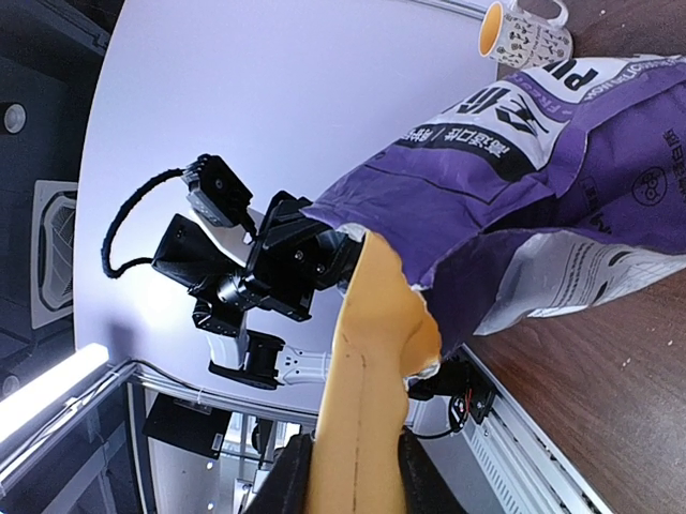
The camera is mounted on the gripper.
For my depth test, please say which of the point at [521, 477] and the point at [321, 13] is the farther object.
The point at [321, 13].
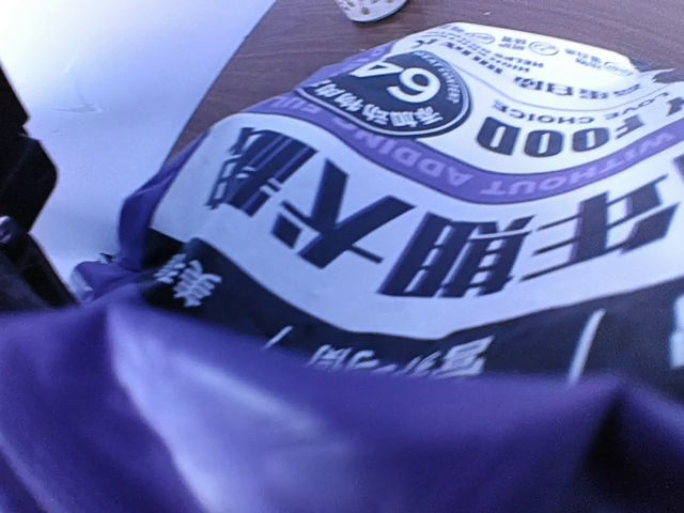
For my depth test, please say which of the point at [217, 63] and the point at [301, 61] is the farther object.
The point at [217, 63].
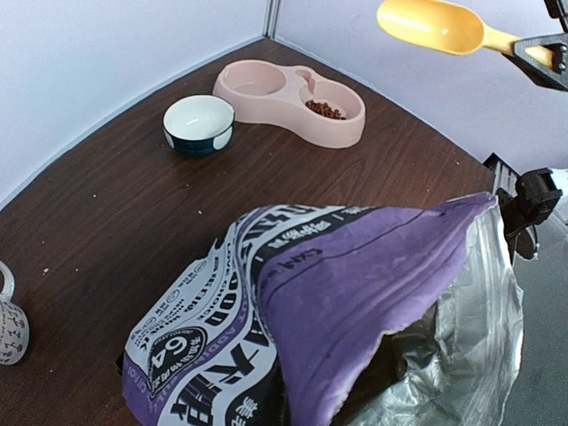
For my depth test, please say which of the point at [474, 358] and the point at [516, 400] is the farther object.
The point at [516, 400].
